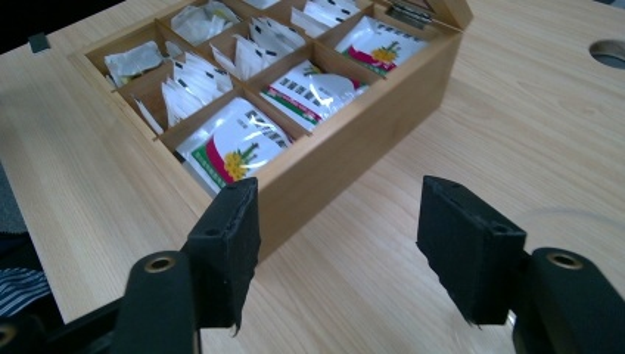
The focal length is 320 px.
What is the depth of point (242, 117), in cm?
21.5
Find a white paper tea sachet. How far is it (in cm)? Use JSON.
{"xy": [238, 142], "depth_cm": 20.1}
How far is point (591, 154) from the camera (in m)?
0.255
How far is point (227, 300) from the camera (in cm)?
7.1
